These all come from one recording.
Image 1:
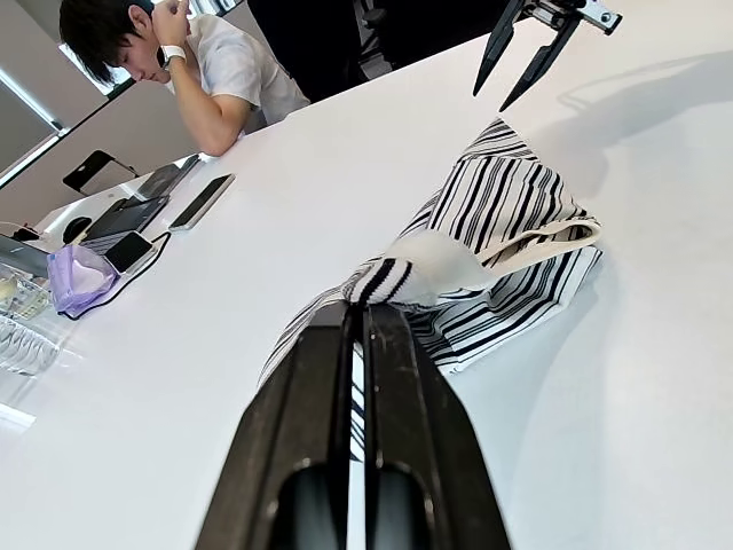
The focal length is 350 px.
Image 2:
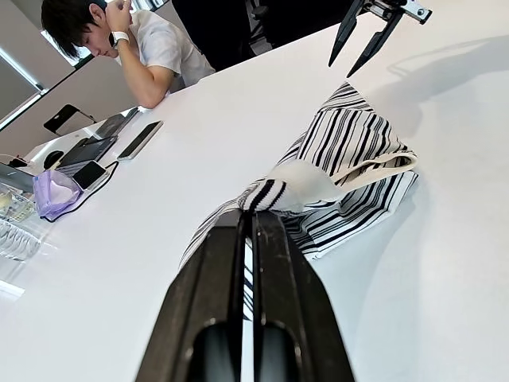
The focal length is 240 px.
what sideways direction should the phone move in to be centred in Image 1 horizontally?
right
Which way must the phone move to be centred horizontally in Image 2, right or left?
right
